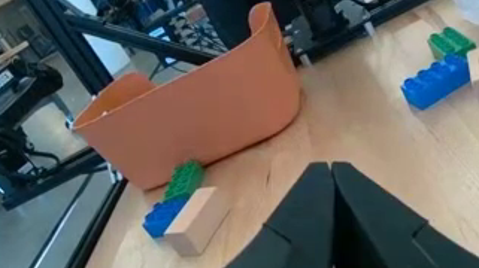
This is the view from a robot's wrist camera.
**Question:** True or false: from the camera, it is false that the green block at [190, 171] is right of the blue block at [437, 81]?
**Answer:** true

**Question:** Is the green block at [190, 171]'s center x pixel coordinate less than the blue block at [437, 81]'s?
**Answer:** yes

